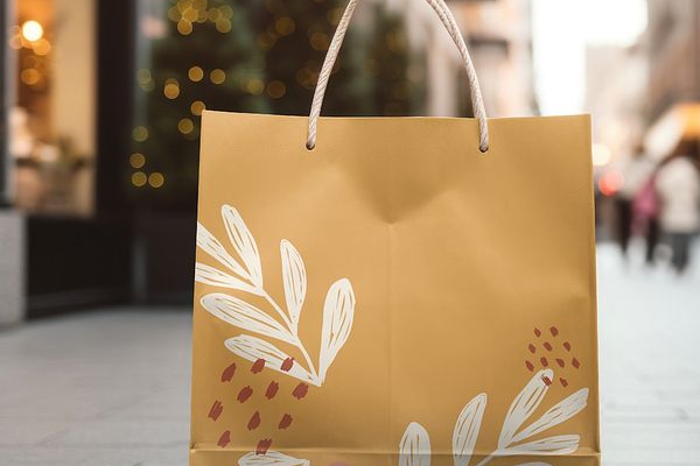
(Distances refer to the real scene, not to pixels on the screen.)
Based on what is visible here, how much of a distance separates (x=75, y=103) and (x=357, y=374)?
7725 mm

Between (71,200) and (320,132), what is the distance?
7.38 meters

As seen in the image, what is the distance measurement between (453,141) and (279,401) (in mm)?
703

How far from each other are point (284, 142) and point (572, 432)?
92cm

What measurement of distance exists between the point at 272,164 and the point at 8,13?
5875 mm

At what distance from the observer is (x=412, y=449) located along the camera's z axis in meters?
2.43

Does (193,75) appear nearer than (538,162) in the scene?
No

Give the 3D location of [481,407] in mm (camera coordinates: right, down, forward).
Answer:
(294, 391, 2429)

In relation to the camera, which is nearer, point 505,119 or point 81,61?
point 505,119

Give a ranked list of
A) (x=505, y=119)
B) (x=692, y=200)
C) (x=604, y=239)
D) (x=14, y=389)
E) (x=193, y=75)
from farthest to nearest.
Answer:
1. (x=604, y=239)
2. (x=692, y=200)
3. (x=193, y=75)
4. (x=14, y=389)
5. (x=505, y=119)

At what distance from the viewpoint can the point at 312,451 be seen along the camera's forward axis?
8.02 feet

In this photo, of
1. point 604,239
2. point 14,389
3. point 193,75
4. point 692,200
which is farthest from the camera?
point 604,239

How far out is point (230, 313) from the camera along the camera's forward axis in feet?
8.10

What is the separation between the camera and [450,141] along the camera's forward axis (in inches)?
95.9

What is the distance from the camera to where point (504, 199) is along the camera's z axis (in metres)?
2.43

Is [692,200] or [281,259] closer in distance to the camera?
[281,259]

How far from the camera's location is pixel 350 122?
244 centimetres

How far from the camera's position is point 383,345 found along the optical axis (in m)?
2.44

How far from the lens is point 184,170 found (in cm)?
925

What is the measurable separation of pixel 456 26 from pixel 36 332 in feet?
18.6

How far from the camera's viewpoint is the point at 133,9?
9.98 metres

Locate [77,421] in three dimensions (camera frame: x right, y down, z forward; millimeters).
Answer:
(-1038, 719, 4186)

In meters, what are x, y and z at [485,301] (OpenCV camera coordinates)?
(0.31, 0.15, 2.43)
